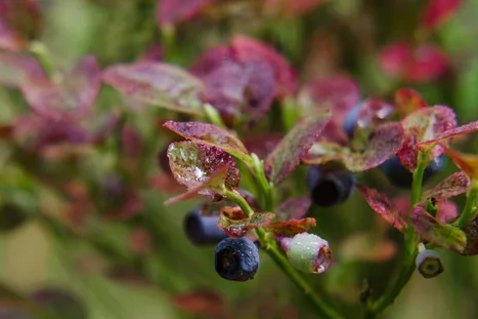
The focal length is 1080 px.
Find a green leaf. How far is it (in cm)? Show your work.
Pixel: (295, 147)
Endpoints: (270, 180), (324, 112)
Apparent size = √((324 - 270)² + (180 - 112)²) = 87 px
True size ≈ 1.4 cm
Distance from the camera = focal length × true size / apparent size = 1080 × 1.4 / 87 = 17.4 cm
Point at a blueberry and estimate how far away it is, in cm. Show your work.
Pixel: (405, 174)
Endpoints: (385, 173), (443, 165)
Apparent size = √((443 - 385)² + (173 - 165)²) = 59 px
True size ≈ 1.0 cm
Distance from the camera = focal length × true size / apparent size = 1080 × 1.0 / 59 = 18.3 cm
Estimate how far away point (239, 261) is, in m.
0.165
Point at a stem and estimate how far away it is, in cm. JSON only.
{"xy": [295, 274], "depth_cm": 17.6}
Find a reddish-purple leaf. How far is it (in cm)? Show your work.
Pixel: (158, 85)
Endpoints: (103, 72), (202, 96)
Apparent size = √((202 - 103)² + (96 - 72)²) = 102 px
True size ≈ 1.8 cm
Distance from the camera = focal length × true size / apparent size = 1080 × 1.8 / 102 = 19.1 cm
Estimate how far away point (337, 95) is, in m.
0.214
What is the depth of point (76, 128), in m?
0.220
